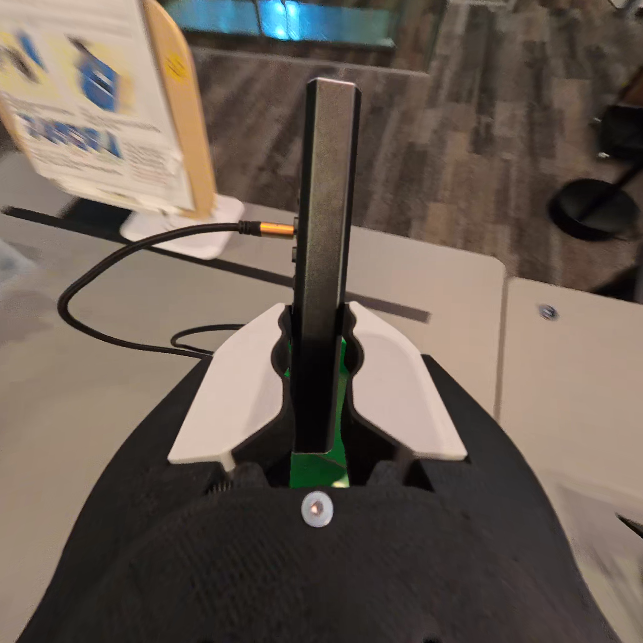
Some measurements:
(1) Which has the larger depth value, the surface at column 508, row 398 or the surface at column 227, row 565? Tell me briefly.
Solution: The surface at column 508, row 398, by depth.
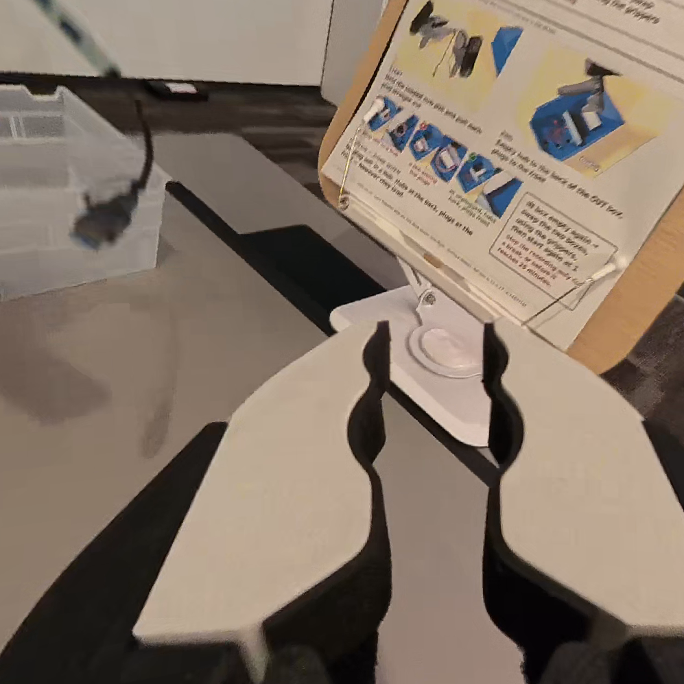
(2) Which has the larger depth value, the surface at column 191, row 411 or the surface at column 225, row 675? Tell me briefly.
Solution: The surface at column 191, row 411, by depth.
